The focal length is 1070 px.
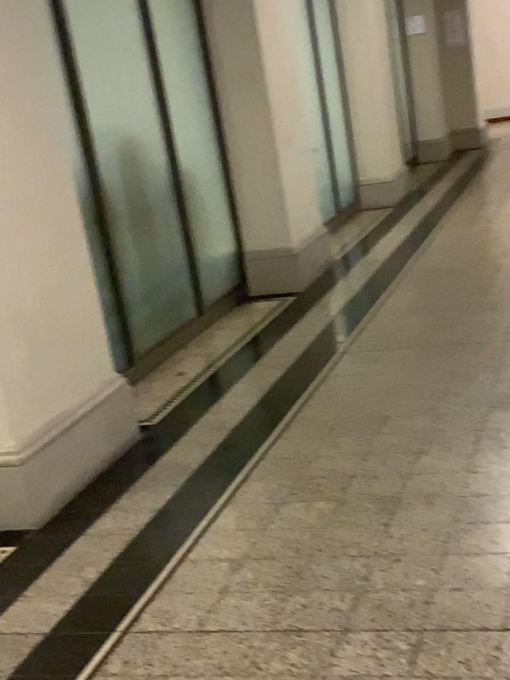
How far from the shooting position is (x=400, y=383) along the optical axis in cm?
462

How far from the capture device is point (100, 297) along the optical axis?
13.9 feet

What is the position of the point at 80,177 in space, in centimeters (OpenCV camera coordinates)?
(-67, -62, 418)

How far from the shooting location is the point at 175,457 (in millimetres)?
4153

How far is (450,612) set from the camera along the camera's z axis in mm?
2683

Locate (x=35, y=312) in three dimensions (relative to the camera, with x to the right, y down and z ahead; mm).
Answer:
(-776, -96, 3861)

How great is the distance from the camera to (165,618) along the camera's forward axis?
2922 millimetres

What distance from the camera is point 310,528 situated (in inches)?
131

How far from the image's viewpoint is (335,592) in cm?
289

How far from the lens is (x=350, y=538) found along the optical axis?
3211 millimetres

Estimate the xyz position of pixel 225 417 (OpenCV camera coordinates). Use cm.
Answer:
(-12, 33, 451)

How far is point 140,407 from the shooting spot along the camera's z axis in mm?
4795
